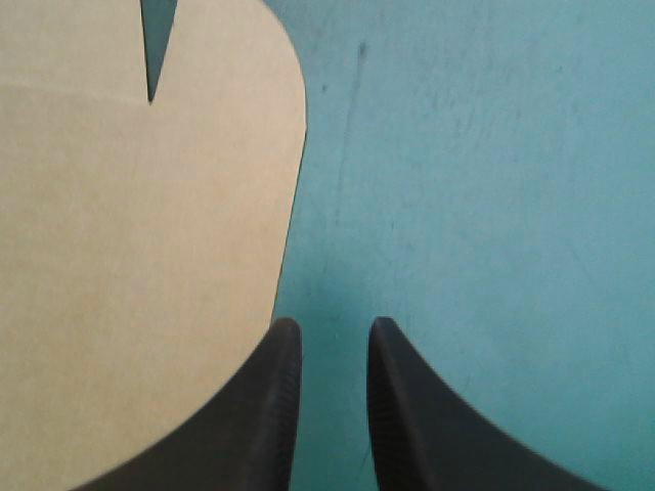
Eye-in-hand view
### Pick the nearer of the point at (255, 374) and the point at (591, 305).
The point at (255, 374)

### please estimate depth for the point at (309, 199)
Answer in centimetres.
About 32.4 cm

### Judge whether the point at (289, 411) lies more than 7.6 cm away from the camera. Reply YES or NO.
YES

